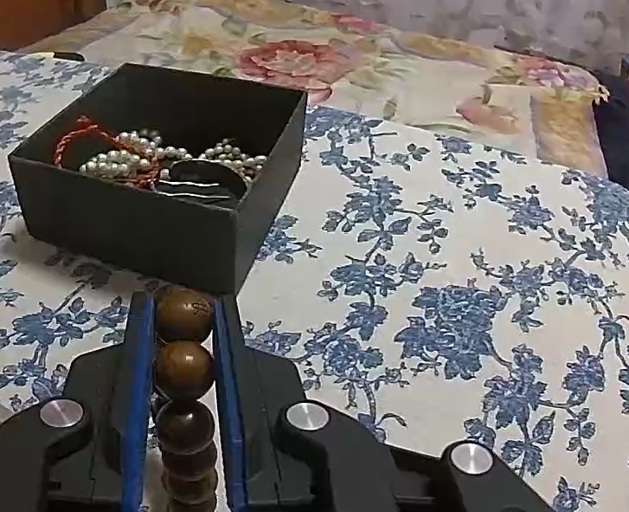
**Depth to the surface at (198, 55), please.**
About 44.1 in

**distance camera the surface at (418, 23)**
About 78.2 in

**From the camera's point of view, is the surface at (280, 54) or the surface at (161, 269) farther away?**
The surface at (280, 54)

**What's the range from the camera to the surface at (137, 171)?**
About 11.9 in

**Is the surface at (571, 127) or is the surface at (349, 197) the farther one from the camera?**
The surface at (571, 127)

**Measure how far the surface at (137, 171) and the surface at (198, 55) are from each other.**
About 36.4 in

